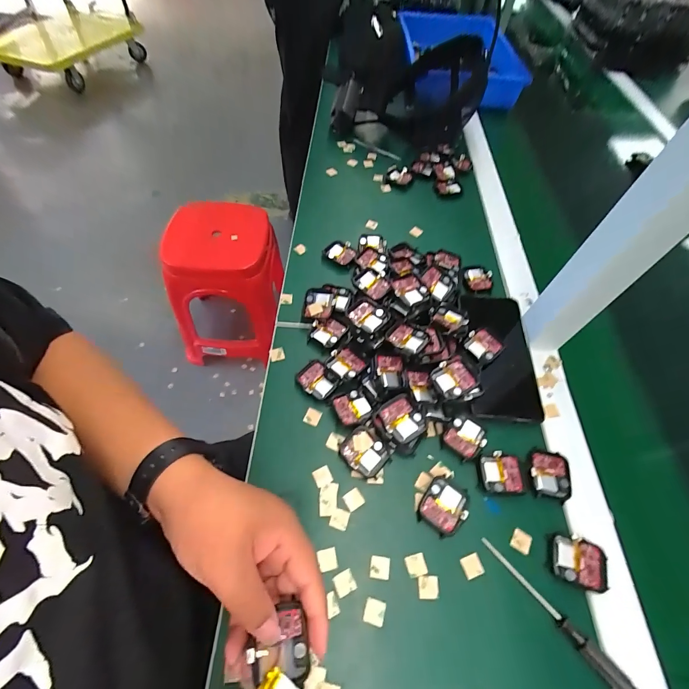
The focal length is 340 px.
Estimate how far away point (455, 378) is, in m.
0.35
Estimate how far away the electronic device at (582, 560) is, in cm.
29.4
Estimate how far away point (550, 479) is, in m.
0.33
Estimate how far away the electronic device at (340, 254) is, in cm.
47.7
